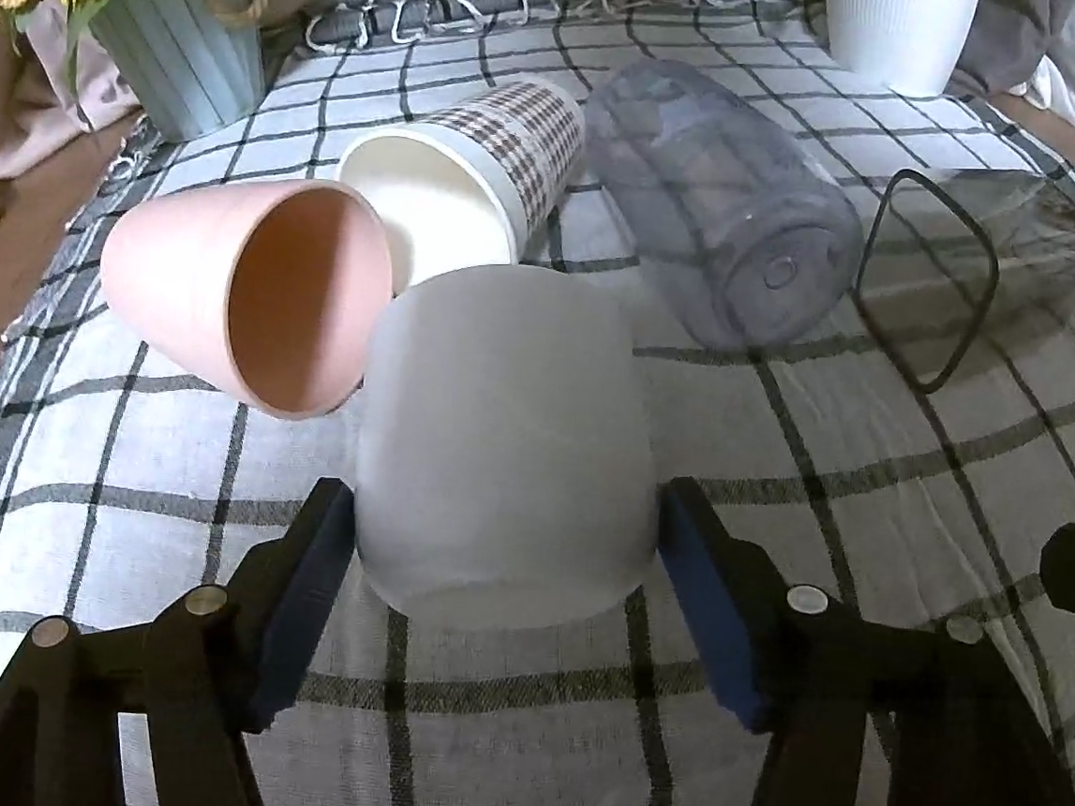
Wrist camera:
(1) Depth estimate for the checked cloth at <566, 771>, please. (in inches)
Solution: 4.1 inches
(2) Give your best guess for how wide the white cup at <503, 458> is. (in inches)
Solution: 2.2 inches
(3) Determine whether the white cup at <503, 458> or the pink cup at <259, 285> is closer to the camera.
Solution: the white cup
